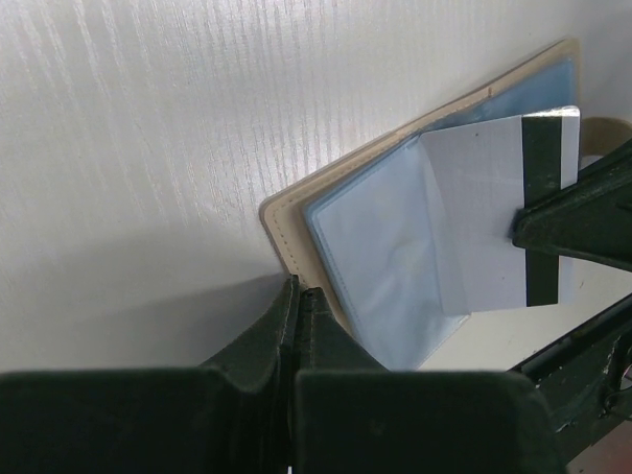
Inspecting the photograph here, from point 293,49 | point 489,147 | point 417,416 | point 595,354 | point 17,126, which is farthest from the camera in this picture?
point 595,354

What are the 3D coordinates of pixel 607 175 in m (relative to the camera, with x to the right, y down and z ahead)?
(0.103, -0.022, 0.142)

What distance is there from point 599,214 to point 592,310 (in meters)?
0.17

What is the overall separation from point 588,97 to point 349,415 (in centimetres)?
22.8

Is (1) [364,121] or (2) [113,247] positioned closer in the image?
(2) [113,247]

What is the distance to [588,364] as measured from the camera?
302 mm

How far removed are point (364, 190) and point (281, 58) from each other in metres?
0.05

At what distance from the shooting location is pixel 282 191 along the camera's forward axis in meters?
0.14

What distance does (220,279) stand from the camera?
5.39 inches

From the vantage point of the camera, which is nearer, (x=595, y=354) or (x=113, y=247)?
(x=113, y=247)

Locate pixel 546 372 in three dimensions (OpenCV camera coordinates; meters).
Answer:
(0.162, 0.095, 0.280)

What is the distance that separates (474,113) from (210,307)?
0.408 ft

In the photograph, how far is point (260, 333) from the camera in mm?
98

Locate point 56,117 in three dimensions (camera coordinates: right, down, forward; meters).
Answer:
(-0.064, -0.030, 0.103)

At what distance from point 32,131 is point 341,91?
8.8 centimetres

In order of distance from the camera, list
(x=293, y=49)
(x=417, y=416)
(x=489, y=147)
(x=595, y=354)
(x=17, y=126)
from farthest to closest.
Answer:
1. (x=595, y=354)
2. (x=489, y=147)
3. (x=293, y=49)
4. (x=17, y=126)
5. (x=417, y=416)

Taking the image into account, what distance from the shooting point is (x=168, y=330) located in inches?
5.28

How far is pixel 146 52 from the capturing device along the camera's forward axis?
10.7cm

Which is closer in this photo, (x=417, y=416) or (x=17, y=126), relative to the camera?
(x=417, y=416)

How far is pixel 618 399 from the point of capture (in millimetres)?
341

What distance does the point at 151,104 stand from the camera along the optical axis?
11.2 centimetres

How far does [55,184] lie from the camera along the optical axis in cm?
10.7

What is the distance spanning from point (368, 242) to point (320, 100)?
0.173 feet
